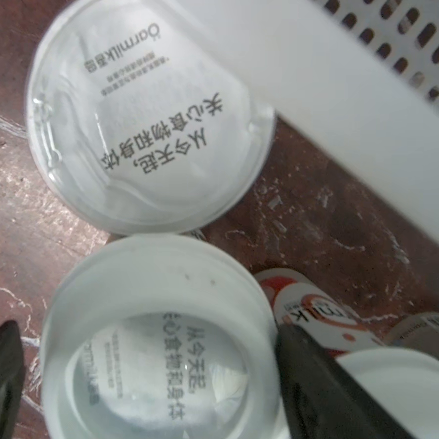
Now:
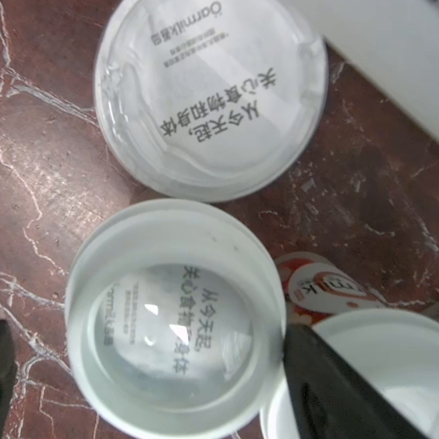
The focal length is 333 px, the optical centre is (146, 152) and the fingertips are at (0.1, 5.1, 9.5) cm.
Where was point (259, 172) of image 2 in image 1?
[212, 202]
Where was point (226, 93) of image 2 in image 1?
[171, 121]
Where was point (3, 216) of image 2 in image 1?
out of view
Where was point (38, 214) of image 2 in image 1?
out of view
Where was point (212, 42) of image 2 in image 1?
[152, 67]
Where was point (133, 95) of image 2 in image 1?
[70, 126]
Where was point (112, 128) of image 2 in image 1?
[48, 162]
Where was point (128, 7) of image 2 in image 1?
[57, 31]
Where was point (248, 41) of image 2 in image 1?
[190, 65]
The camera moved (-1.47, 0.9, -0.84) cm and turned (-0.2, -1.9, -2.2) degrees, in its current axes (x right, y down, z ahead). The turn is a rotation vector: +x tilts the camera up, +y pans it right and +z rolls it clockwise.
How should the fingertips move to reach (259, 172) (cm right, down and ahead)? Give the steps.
Same point in image 1: (212, 202)
Lens distortion: small
Without the rotation = (212, 202) rotated by (0.2, 1.9, 2.2) degrees = (222, 204)
Disparity in x = 222 - 259 = -37 px
Pixels from centre = 222 - 146 = 76 px
Depth = (focal length × move right - pixels from centre × move ahead) / disparity = (333 × (-1.47) - 76 × (-0.84)) / (-37) = (-489.51 - (-63.84)) / (-37) = -425.67 / (-37) = 11.5 cm
Right of the camera = (x - centre x) × depth / focal length = (259 - 146) × 11.5 / 333 = 3.9 cm
Down from the camera = (y - centre y) × depth / focal length = (172 - 152) × 11.5 / 333 = 0.7 cm
Offset = (right, down, depth) - fingertips = (3.9, 0.7, 11.5) - (0.1, 5.1, 9.5) = (3.8, -4.4, 2.0) cm
Between the fingers? no
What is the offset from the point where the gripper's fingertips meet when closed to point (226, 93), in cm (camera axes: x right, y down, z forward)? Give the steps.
Same point in image 1: (171, 121)
Lens distortion: small
Without the rotation = (171, 121) rotated by (0.2, 1.9, 2.2) degrees = (183, 121)
Disparity in x = 183 - 226 = -43 px
Pixels from centre = 183 - 146 = 37 px
Depth = (focal length × move right - pixels from centre × move ahead) / disparity = (333 × (-1.47) - 37 × (-0.84)) / (-43) = (-489.51 - (-31.08)) / (-43) = -458.43 / (-43) = 10.7 cm
Right of the camera = (x - centre x) × depth / focal length = (226 - 146) × 10.7 / 333 = 2.6 cm
Down from the camera = (y - centre y) × depth / focal length = (93 - 152) × 10.7 / 333 = -1.9 cm
Offset = (right, down, depth) - fingertips = (2.6, -1.9, 10.7) - (0.1, 5.1, 9.5) = (2.5, -7.0, 1.2) cm
Between the fingers? no
